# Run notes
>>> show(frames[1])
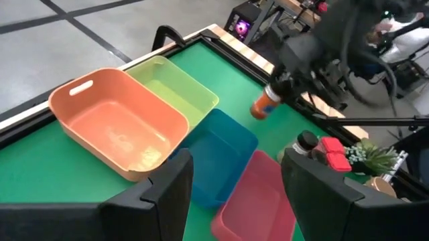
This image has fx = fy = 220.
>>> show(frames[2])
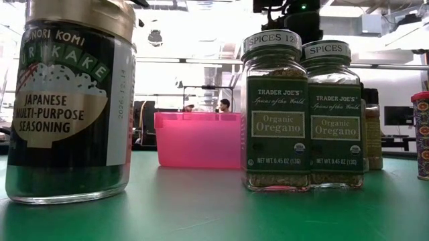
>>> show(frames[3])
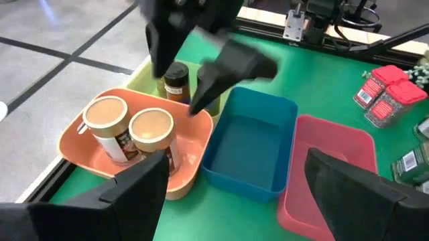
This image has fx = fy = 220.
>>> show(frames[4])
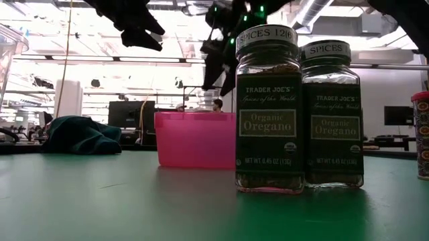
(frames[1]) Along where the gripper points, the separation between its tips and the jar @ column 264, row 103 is 34.0 cm.
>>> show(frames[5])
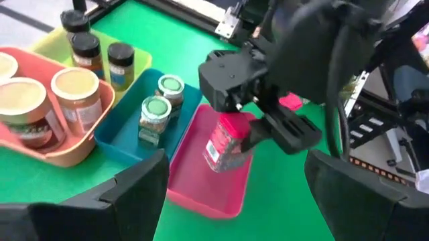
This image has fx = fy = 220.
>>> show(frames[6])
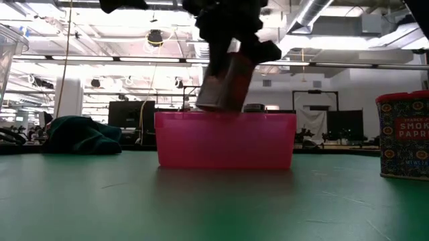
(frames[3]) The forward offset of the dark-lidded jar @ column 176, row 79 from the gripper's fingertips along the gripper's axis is 27.4 cm.
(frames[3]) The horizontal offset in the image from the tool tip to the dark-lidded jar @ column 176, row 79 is 8.0 cm left.
